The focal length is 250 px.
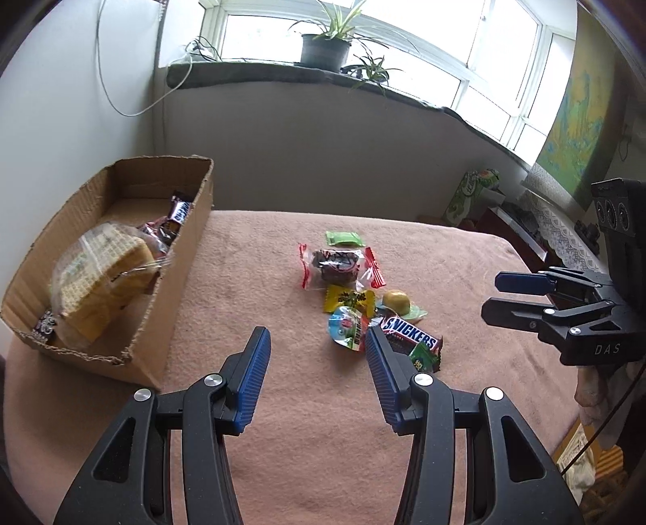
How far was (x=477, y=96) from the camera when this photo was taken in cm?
122.8

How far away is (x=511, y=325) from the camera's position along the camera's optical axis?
0.119 meters

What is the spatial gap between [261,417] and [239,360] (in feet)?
0.301

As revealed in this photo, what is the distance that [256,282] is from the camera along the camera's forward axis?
0.234m

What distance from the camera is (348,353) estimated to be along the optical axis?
0.664 feet

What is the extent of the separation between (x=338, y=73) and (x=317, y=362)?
768mm

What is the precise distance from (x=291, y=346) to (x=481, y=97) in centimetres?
210.7

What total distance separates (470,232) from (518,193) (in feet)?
3.276

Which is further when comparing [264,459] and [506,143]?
[506,143]

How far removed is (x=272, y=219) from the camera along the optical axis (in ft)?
0.999

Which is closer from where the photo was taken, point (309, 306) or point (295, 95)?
point (309, 306)

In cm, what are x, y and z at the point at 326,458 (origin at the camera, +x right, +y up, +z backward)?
(0.5, -13.1, -13.5)

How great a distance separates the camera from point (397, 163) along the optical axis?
2.509ft

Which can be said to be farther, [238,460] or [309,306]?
[309,306]

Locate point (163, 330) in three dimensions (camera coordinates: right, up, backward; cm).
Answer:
(-11.1, -4.4, -14.9)

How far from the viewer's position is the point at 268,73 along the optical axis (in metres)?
0.482

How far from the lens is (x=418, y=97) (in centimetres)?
125.1
